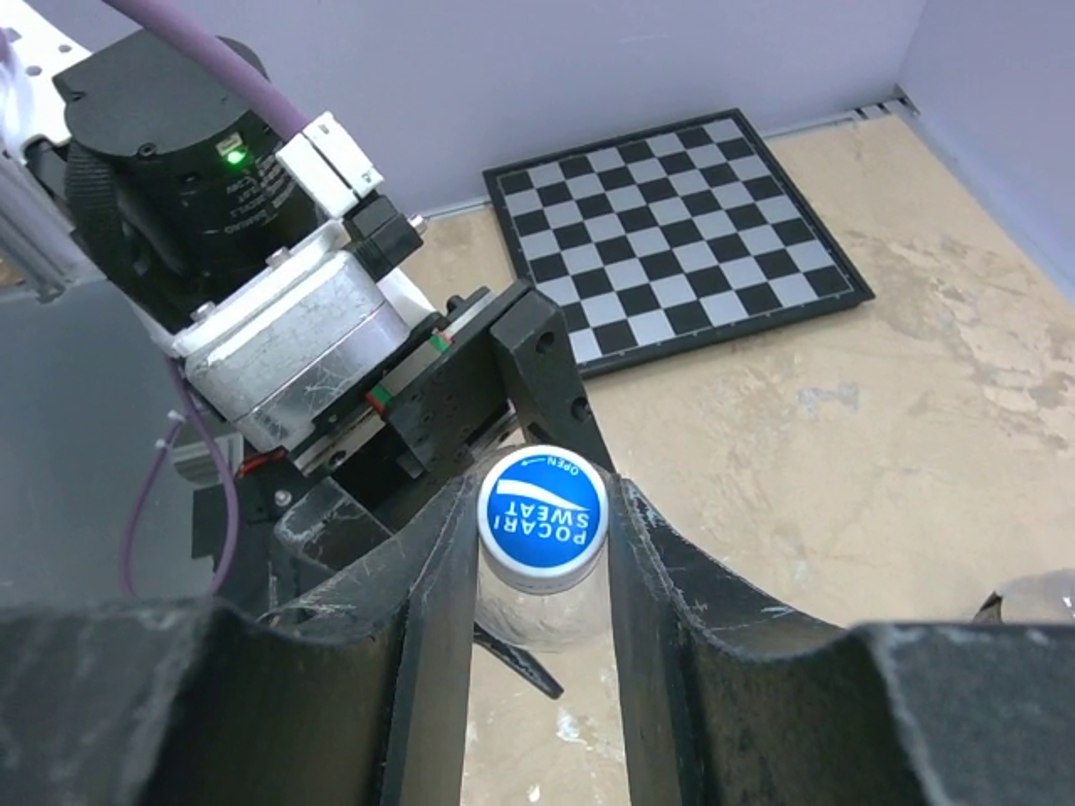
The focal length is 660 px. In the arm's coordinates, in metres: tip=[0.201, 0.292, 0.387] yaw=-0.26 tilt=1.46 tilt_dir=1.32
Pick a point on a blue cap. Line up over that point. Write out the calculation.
Blue cap: pixel (543, 518)
Where the gripper would land: (544, 492)
Gap right in the image ≈ 0.000 m
Gap up in the image ≈ -0.009 m
Image right, in the arm's axes = (cos(yaw), sin(yaw)) = (cos(-0.26), sin(-0.26)) = (0.966, -0.257)
Image up, in the arm's axes = (-sin(yaw), cos(yaw)) = (0.257, 0.966)
Move = gap right × image right + gap up × image up = 0.000 × (0.966, -0.257) + (-0.009) × (0.257, 0.966) = (-0.002, -0.009) m
Target = tip + move = (0.201, 0.292) + (-0.002, -0.009) = (0.199, 0.283) m
Distance to move = √((-0.002)² + (-0.009)²) = 0.009 m
Lined up before moving (within 0.02 m)? 0.009 < 0.02, so yes
